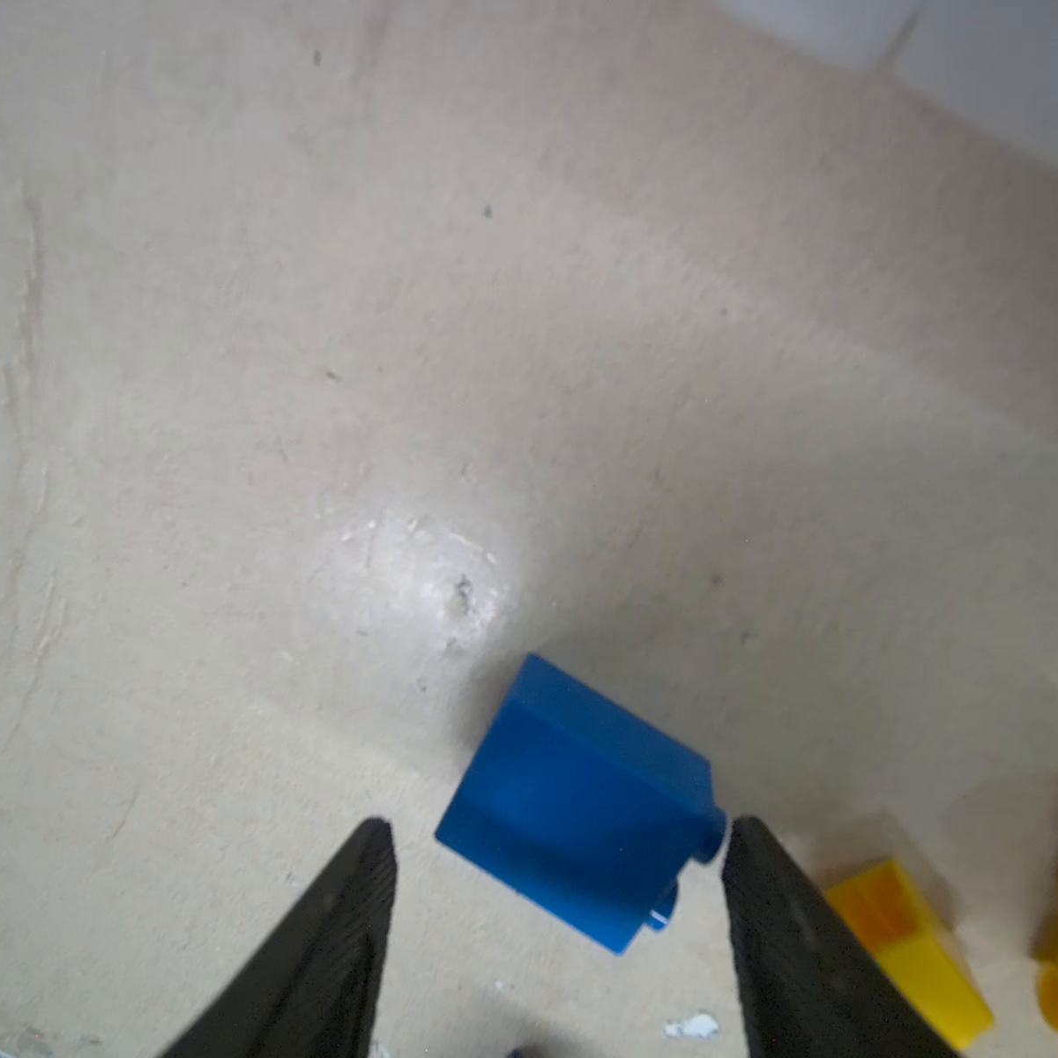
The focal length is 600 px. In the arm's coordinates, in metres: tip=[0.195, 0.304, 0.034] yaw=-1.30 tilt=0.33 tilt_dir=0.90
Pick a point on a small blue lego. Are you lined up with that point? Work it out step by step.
Small blue lego: pixel (584, 813)
Spot straight below the gripper: (563, 828)
Gap right in the image ≈ 0.004 m
Gap up in the image ≈ 0.003 m
Image right, in the arm's axes = (cos(yaw), sin(yaw)) = (cos(-1.30), sin(-1.30)) = (0.267, -0.964)
Image up, in the arm's axes = (-sin(yaw), cos(yaw)) = (0.964, 0.267)
Move = gap right × image right + gap up × image up = 0.004 × (0.267, -0.964) + 0.003 × (0.964, 0.267) = (0.004, -0.003) m
Target = tip + move = (0.195, 0.304) + (0.004, -0.003) = (0.199, 0.301) m
Distance to move = √(0.004² + (-0.003)²) = 0.005 m
Lined up (within 0.02 m)? 0.005 < 0.02, so yes
